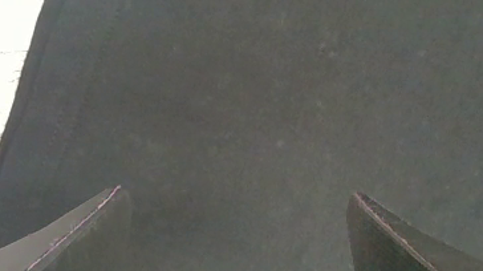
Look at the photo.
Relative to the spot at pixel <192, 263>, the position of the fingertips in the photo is higher.
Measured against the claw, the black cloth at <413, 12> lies right.
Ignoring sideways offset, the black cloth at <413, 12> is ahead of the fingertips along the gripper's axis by 9.2 centimeters.
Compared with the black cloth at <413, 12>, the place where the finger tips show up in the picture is lower.
